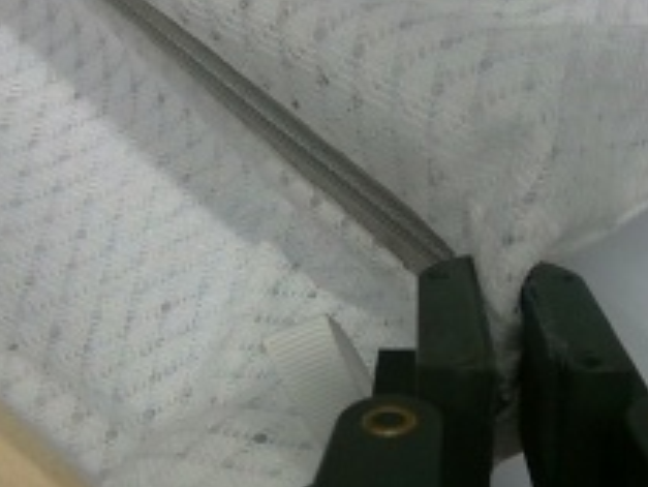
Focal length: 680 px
Find the distance between the spot at [69, 131] and the camera. In meters, please.
Maybe 0.174 m.
Give me the depth of the spot at [274, 88]. In meters, please.
Approximately 0.147 m.
The zipper at [246, 103] — depth in meters?
About 0.159 m from the camera.
What's the straight distance from the zipper at [246, 103] over to the spot at [38, 23] in meters?
That's roughly 0.060 m.
Not the pixel distance, the real one: how far is the spot at [75, 209] from the spot at [596, 348] in meters?
About 0.127 m, straight-line.
Looking from the camera, how much further away is the spot at [75, 209] than the spot at [420, 54] in meters?
Roughly 0.036 m.
